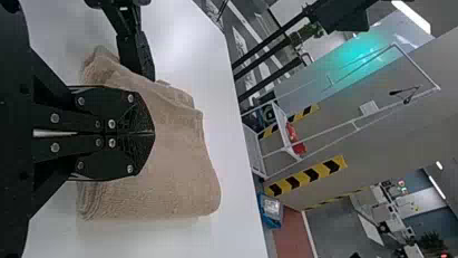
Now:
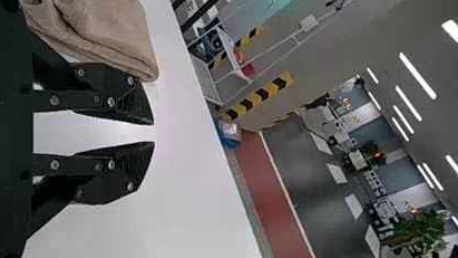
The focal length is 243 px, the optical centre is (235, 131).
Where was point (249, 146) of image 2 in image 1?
[289, 228]
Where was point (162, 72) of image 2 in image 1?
[220, 202]
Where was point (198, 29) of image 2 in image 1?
[253, 99]
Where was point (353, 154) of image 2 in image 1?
[410, 249]
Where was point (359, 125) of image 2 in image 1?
[417, 213]
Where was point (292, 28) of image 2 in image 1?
[350, 112]
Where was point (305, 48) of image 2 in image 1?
[364, 134]
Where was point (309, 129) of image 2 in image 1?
[356, 210]
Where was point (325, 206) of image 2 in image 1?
out of view
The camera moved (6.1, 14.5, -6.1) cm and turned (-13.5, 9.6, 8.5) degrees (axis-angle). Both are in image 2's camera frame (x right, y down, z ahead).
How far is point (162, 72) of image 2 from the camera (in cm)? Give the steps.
Match in image 1: (220, 202)
Lens distortion: small
Without the rotation = (220, 202) rotated by (13.5, -9.6, -8.5) degrees = (186, 148)
Disparity in y = 148 - 72 = 76 px
Pixels from centre = 148 - 131 = 17 px
Depth = (focal length * move down - pixels from centre * move ahead) / disparity = (243 * 14.5 - 17 * (-6.1)) / 76 = (3523.5 - (-103.7)) / 76 = 3627.2 / 76 = 47.7 cm
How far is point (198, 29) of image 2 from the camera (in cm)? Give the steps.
Match in image 1: (253, 99)
Lens distortion: small
Without the rotation = (253, 99) rotated by (13.5, -9.6, -8.5) degrees = (202, 38)
Disparity in y = 38 - 29 = 9 px, too small to triangulate
Depth: about 292.5 cm
